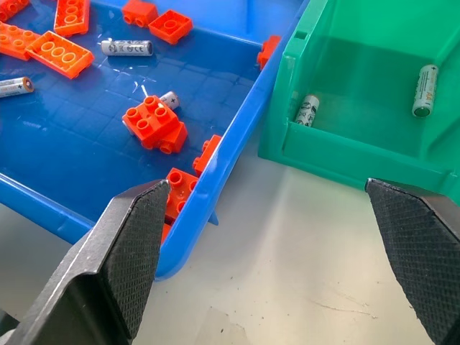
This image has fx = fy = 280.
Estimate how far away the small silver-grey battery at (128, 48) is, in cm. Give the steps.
Real span ≈ 4.8 cm
Edges: (101, 48), (152, 48)
Apparent span = 152 - 101 = 51 px
Depth = focal length × real span / apparent span = 280 × 4.8 / 51 = 26.4 cm
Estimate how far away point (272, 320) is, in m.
0.17
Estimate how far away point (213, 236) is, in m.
0.20
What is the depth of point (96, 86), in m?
0.26
